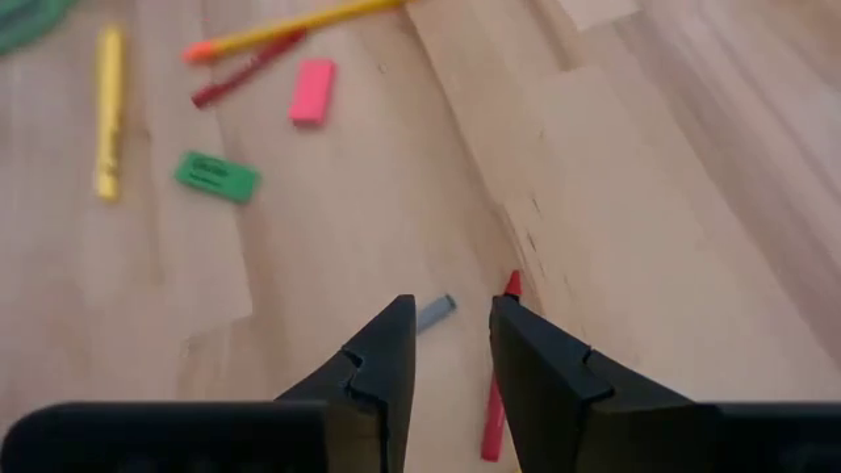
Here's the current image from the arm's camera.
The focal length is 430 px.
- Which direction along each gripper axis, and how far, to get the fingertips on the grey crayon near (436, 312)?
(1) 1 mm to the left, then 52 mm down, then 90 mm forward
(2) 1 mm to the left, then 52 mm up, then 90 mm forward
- 1
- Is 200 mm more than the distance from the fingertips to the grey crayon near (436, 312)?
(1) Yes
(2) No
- 1
